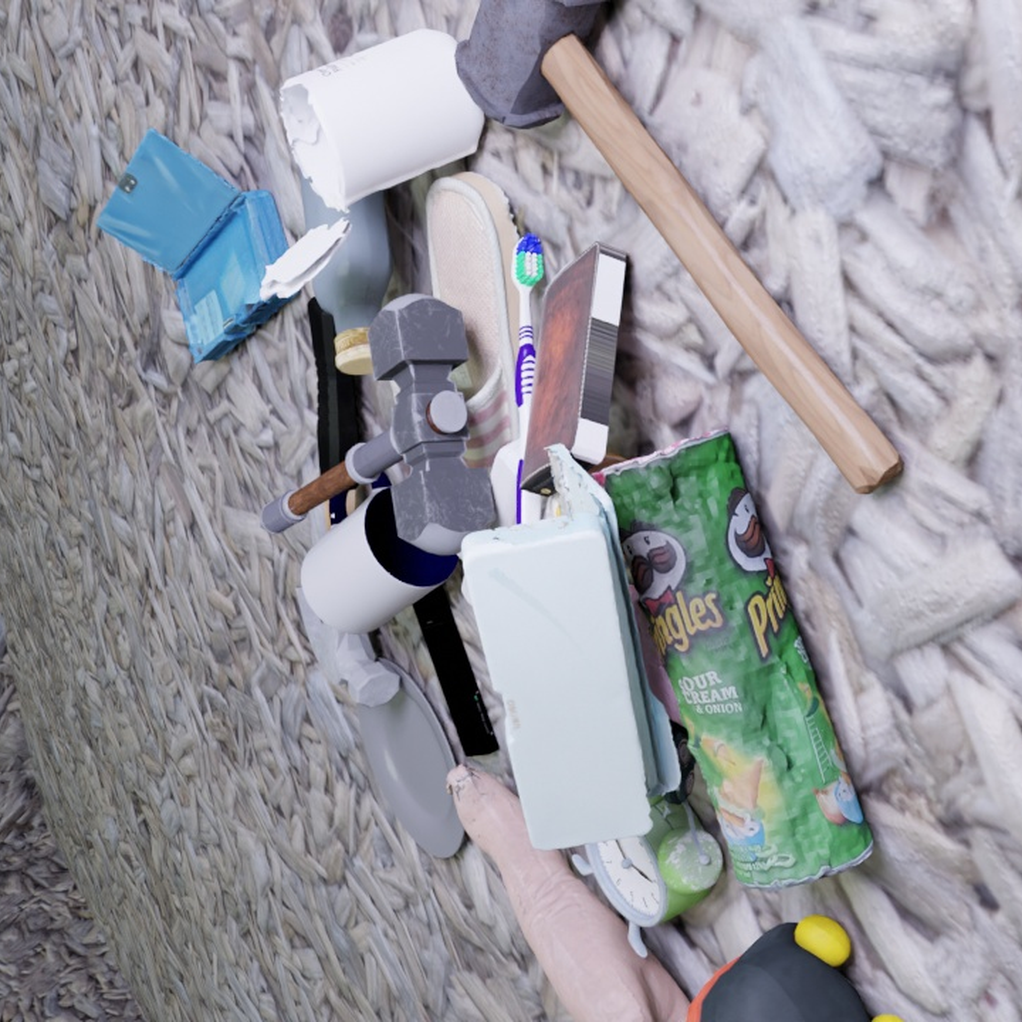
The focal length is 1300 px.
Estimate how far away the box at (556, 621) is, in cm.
65.4
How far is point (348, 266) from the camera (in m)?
0.837
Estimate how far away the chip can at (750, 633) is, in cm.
64.7
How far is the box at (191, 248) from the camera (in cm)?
112.1
